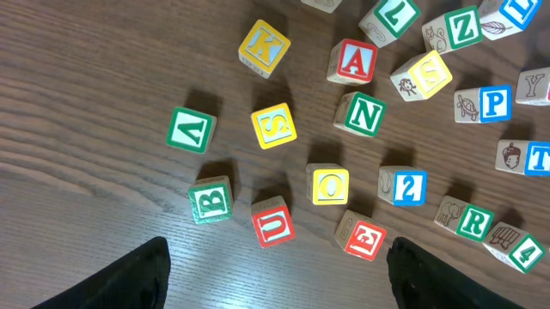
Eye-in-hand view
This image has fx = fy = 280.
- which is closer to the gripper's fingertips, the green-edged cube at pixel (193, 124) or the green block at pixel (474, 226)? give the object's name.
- The green-edged cube
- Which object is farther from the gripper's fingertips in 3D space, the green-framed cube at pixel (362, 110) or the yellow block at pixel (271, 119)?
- The green-framed cube
